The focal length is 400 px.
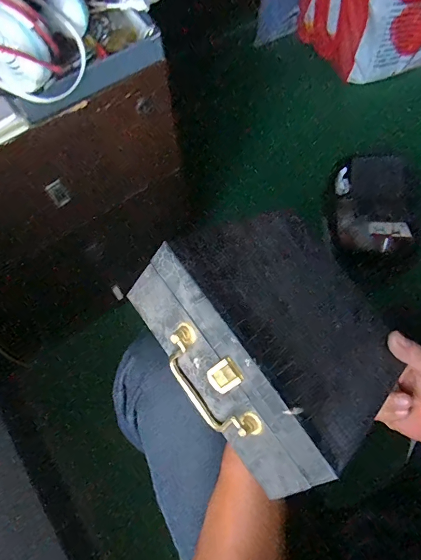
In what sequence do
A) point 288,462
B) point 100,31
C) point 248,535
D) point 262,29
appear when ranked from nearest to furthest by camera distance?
point 288,462 < point 248,535 < point 100,31 < point 262,29

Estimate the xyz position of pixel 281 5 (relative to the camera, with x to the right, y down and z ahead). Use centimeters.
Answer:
(21.7, -83.9, 127.7)

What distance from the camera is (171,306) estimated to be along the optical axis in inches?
12.05

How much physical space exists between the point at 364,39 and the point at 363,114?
24.7 cm

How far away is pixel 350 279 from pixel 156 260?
65.5cm

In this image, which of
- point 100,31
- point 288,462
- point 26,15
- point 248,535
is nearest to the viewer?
point 288,462

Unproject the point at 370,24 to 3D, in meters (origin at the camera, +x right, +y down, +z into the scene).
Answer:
(0.456, -0.725, 1.177)

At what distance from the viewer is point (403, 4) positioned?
1.099m

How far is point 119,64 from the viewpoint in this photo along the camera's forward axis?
0.494 metres

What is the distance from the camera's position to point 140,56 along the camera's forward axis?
49.8 centimetres

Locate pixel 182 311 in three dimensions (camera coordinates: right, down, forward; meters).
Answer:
(-0.021, 0.025, 0.300)

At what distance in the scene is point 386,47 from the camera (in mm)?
1204

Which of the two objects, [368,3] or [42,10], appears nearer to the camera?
[42,10]

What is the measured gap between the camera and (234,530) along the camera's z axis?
0.345 metres

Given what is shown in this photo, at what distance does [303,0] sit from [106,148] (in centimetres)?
101.7

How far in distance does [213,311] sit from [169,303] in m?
0.043

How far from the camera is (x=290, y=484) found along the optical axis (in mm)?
278

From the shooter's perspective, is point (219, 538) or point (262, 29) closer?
point (219, 538)

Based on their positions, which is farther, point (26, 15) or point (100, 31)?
point (100, 31)

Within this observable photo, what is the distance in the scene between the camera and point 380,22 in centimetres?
116.1

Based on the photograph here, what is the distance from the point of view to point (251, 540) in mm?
341

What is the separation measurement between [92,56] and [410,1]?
1.016 meters

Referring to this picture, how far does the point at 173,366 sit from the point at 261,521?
6.96 inches
